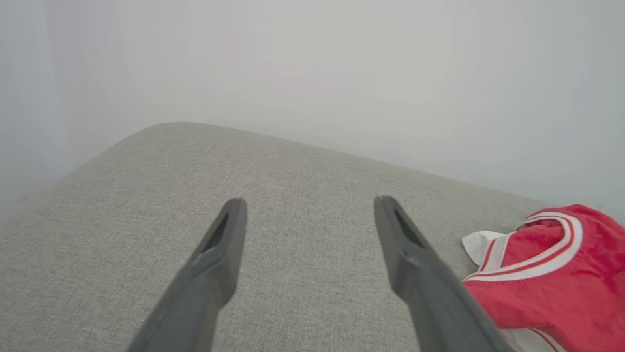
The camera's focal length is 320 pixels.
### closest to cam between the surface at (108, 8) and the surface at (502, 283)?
surface at (502, 283)

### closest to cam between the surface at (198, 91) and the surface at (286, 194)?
surface at (286, 194)

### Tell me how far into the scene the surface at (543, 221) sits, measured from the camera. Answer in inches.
11.8

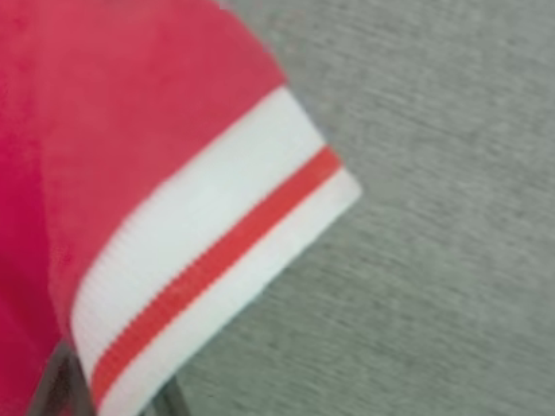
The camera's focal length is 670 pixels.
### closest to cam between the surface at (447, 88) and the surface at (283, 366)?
surface at (283, 366)

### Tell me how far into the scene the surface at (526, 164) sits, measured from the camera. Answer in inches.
6.3

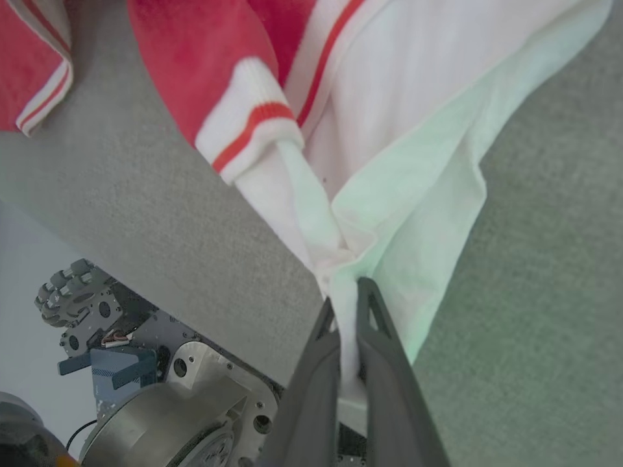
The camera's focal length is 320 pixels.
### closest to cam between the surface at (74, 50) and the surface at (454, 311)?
surface at (454, 311)

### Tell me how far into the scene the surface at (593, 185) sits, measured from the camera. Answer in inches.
3.2

